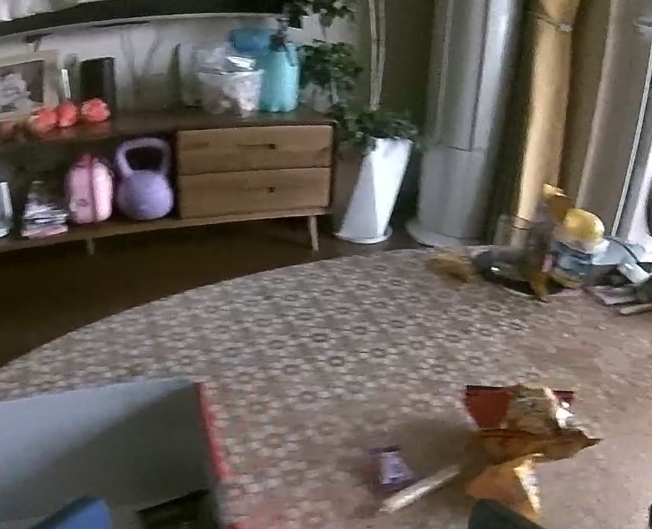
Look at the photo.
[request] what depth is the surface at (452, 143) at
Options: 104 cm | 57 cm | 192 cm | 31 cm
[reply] 192 cm
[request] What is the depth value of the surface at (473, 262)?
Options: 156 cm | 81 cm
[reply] 81 cm
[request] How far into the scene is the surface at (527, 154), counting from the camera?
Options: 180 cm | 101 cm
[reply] 180 cm
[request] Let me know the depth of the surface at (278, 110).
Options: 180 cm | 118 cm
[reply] 180 cm
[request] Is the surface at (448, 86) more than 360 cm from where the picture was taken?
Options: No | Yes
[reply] No
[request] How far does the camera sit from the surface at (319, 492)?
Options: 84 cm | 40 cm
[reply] 40 cm
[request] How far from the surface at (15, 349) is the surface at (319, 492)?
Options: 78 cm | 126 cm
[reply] 126 cm
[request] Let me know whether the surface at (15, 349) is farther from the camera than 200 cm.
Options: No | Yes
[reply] No
